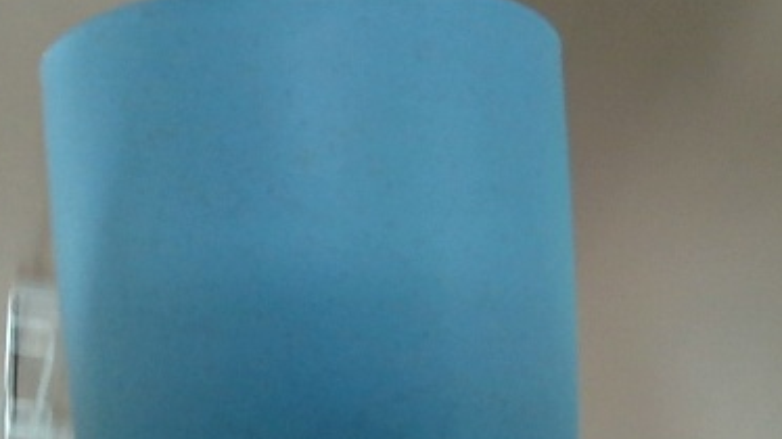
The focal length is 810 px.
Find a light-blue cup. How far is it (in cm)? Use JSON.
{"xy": [312, 193], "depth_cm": 8.9}
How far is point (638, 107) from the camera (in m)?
0.491
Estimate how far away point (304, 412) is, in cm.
9.1
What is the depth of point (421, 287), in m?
0.093
